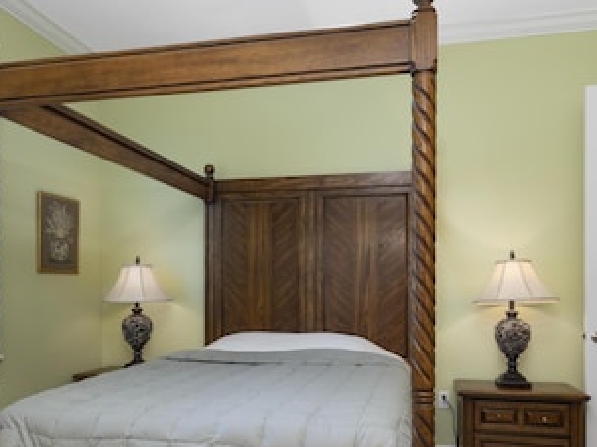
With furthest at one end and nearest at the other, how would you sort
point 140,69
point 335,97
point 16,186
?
point 335,97
point 16,186
point 140,69

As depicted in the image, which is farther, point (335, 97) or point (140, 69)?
point (335, 97)

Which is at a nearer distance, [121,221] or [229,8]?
[229,8]

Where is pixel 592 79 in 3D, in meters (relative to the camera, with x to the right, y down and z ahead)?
(1.80, -0.86, 3.70)

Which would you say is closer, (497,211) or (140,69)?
(140,69)

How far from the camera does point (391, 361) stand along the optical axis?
3.14m

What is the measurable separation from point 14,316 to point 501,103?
3.27 meters

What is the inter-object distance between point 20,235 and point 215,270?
1265 mm

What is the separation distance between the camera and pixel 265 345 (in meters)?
3.41

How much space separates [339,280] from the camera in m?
3.75

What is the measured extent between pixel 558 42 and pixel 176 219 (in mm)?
2770

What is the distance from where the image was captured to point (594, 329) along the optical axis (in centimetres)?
331

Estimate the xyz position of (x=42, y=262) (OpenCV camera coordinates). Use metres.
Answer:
(-1.62, 0.26, 3.51)

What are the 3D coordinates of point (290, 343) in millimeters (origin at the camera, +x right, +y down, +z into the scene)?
(-52, 745, 3405)

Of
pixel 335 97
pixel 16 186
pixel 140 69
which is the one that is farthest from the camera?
pixel 335 97

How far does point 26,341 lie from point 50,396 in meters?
1.55

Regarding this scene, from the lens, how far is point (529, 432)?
3.08 meters

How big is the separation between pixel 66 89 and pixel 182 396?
3.73 feet

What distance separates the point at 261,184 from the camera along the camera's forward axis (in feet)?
13.0

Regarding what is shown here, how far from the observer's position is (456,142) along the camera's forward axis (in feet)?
12.5

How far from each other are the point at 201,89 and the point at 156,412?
1042 millimetres

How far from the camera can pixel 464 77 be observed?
3839mm

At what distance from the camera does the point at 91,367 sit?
4.00 m
